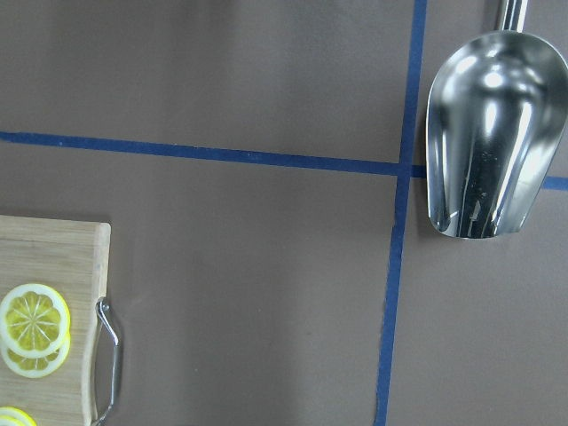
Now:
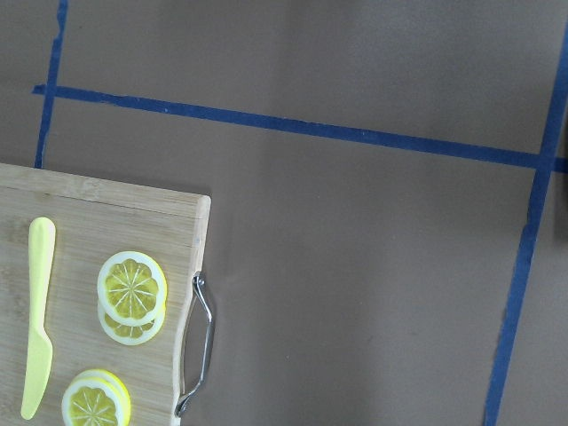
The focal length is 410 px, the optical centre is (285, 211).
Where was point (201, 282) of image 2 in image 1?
[106, 307]
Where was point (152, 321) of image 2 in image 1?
[56, 351]
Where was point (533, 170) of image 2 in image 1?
[395, 178]
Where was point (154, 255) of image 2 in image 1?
[55, 285]
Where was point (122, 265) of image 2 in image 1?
[23, 298]
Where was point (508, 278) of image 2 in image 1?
[384, 273]
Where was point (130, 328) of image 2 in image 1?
[35, 361]
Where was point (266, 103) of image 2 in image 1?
[157, 131]
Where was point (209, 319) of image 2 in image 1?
[116, 343]
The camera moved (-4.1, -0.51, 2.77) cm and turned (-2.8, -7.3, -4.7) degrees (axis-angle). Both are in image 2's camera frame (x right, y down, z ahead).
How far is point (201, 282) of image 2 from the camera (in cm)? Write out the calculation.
In image 1: (106, 307)
Lens distortion: small
With the camera's turn undone = (106, 307) rotated by (2.8, 7.3, 4.7) degrees = (161, 270)
Disparity in x = 161 − 201 = -40 px
Pixels from centre = 161 − 285 = -124 px
Depth = (focal length × move right − pixels from centre × move ahead) ÷ disparity = (410 × (-4.1) − (-124) × 2.77) ÷ (-40) = (-1681 − (-343.48)) ÷ (-40) = -1337.52 ÷ (-40) = 33.4 cm
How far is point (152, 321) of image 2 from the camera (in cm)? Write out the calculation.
In image 1: (56, 351)
Lens distortion: small
With the camera's turn undone = (56, 351) rotated by (2.8, 7.3, 4.7) degrees = (114, 306)
Disparity in x = 114 − 152 = -38 px
Pixels from centre = 114 − 285 = -171 px
Depth = (focal length × move right − pixels from centre × move ahead) ÷ disparity = (410 × (-4.1) − (-171) × 2.77) ÷ (-38) = (-1681 − (-473.67)) ÷ (-38) = -1207.33 ÷ (-38) = 31.8 cm
